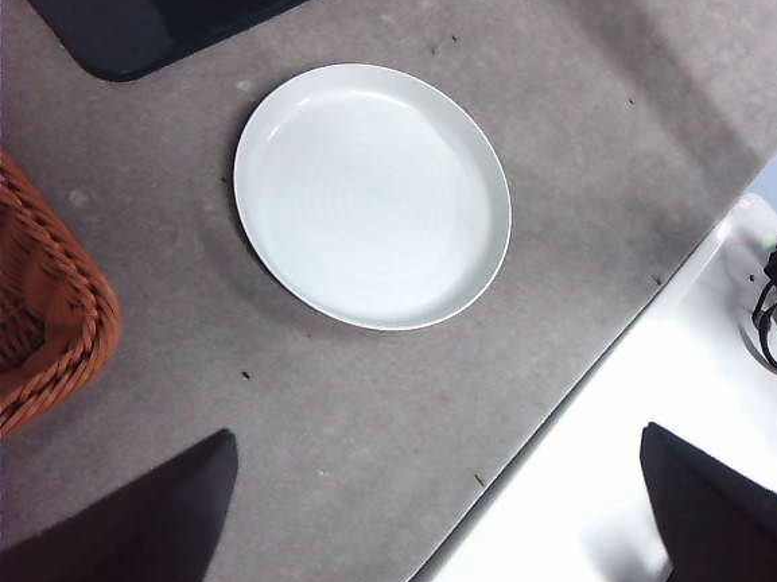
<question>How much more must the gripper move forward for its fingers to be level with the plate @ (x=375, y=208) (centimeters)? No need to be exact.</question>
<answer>30 centimeters more.</answer>
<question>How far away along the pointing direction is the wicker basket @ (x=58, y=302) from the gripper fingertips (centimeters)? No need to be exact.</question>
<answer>17 centimeters more.</answer>
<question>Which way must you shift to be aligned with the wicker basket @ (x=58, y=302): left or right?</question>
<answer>From what I can see, left.</answer>
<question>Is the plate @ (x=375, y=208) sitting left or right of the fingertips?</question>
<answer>Hmm, left.</answer>
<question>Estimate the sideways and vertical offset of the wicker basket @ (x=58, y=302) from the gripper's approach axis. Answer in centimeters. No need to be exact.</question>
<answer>You'd move 18 centimeters to the left and 3 centimeters down.</answer>
